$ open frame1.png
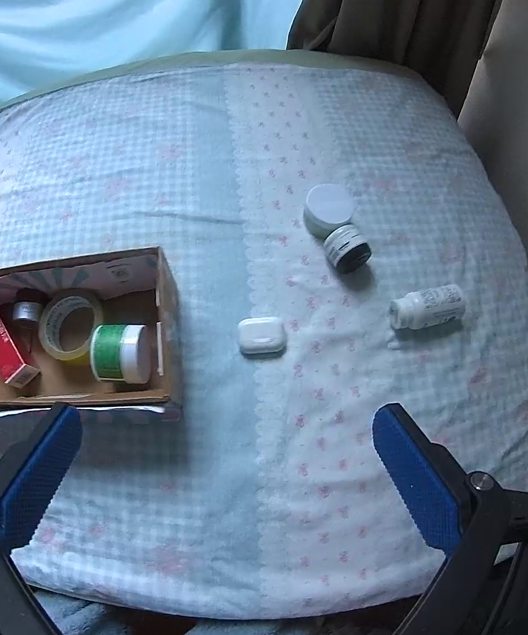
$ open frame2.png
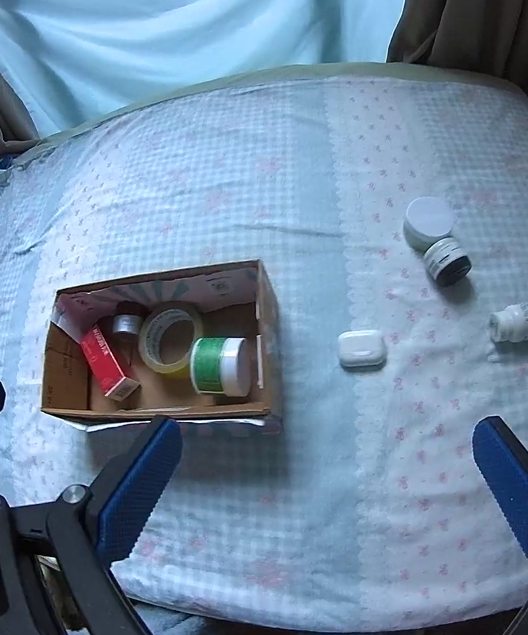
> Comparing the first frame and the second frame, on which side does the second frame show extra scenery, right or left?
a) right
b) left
b) left
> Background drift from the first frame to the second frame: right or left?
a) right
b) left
a) right
